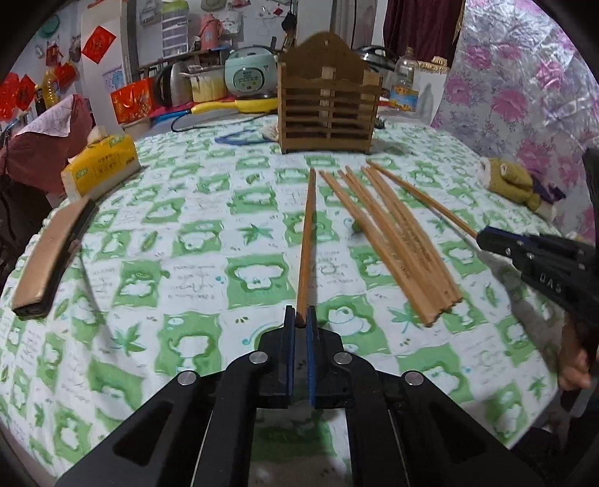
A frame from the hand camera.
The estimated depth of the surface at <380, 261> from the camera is 170 mm.
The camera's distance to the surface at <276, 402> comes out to 60 mm.
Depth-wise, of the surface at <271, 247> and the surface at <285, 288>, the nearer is the surface at <285, 288>.
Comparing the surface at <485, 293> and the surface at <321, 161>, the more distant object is the surface at <321, 161>.
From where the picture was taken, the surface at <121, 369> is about 91 mm away.
